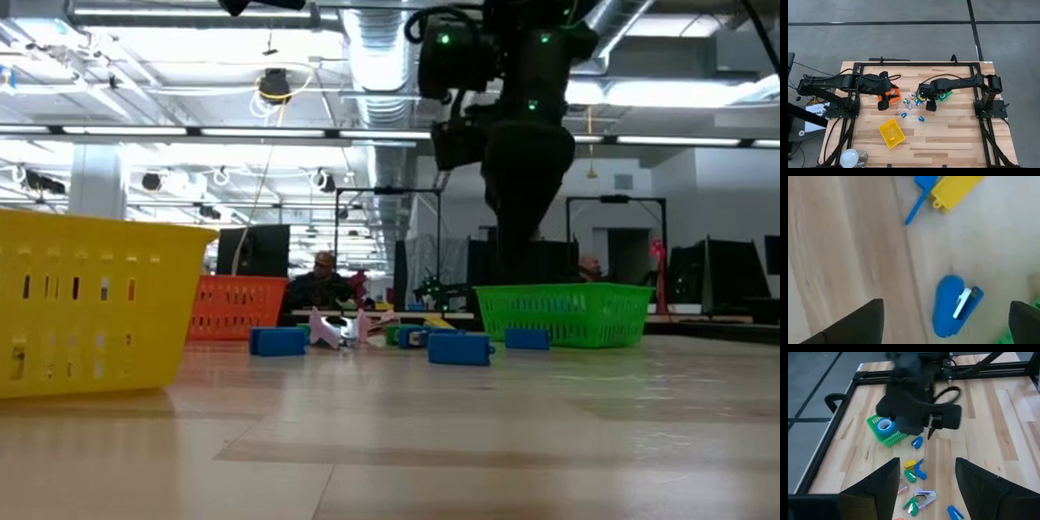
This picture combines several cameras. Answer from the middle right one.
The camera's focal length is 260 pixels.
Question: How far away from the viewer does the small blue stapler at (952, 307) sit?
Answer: 16.6 centimetres

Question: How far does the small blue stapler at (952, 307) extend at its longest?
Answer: 3.7 centimetres

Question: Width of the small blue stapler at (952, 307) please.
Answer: 2.4 centimetres

